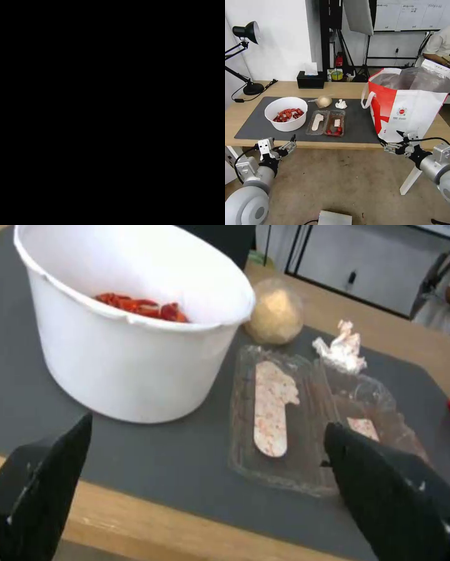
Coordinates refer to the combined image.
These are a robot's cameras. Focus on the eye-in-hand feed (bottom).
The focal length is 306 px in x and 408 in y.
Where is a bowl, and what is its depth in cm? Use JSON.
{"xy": [128, 340], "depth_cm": 22.8}
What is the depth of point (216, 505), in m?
0.255
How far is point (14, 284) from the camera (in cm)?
39.2
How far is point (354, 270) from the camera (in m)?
3.120
